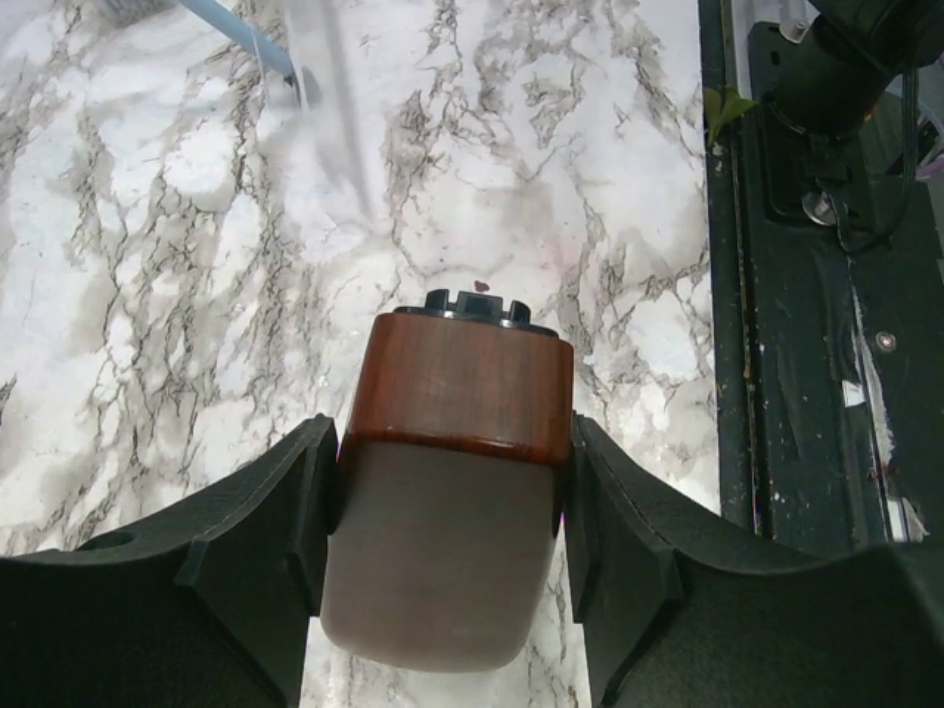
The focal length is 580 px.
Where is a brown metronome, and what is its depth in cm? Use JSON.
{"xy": [457, 438], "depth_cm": 9.8}
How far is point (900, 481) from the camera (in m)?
0.305
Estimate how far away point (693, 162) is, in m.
0.399
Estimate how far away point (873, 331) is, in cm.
34.5
